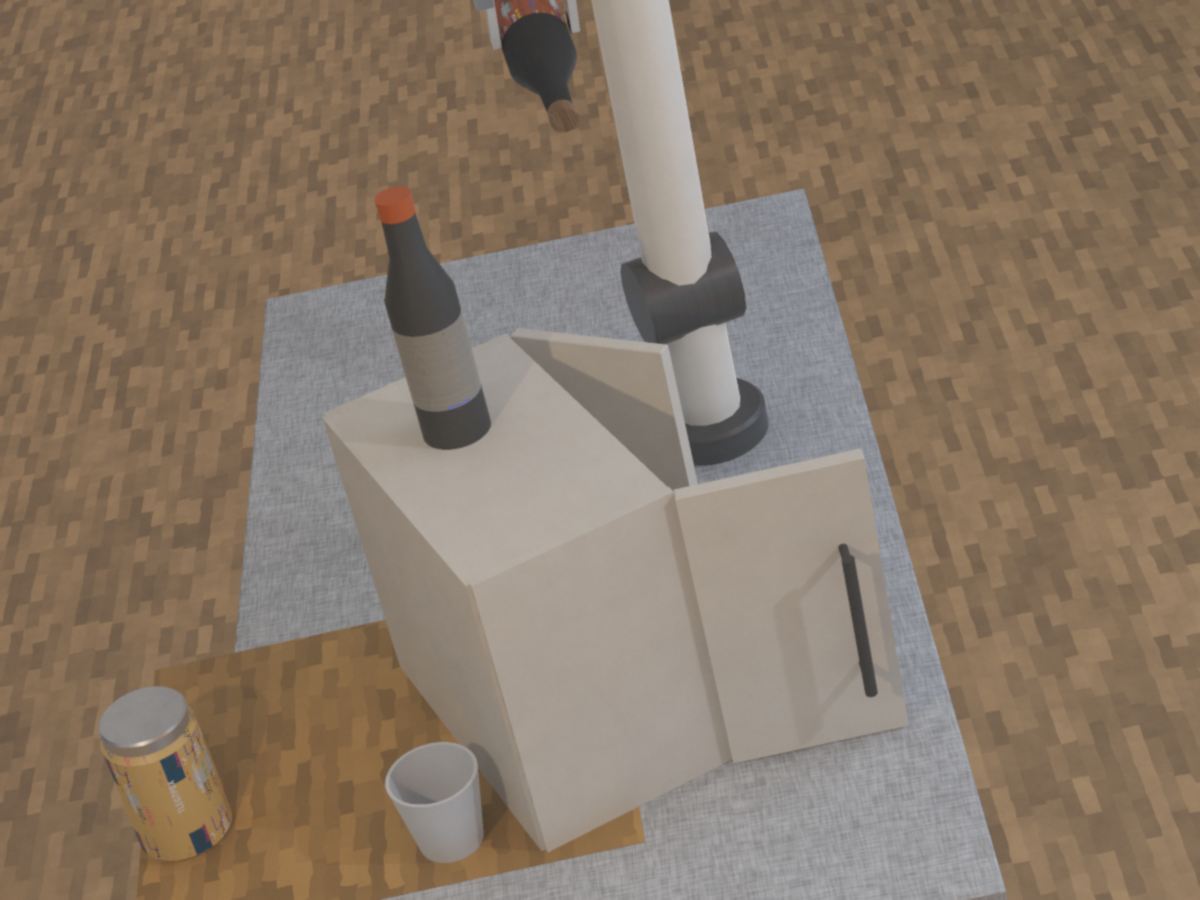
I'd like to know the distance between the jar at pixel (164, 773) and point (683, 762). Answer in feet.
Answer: 1.5 feet.
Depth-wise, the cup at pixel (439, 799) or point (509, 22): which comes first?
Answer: The cup at pixel (439, 799).
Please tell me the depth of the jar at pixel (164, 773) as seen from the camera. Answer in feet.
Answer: 7.0 feet.
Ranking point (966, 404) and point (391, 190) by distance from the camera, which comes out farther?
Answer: Point (966, 404).
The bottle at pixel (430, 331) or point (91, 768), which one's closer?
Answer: The bottle at pixel (430, 331).
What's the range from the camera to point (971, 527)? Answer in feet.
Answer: 12.4 feet.
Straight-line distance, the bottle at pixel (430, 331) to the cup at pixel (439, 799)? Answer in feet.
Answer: 1.4 feet.
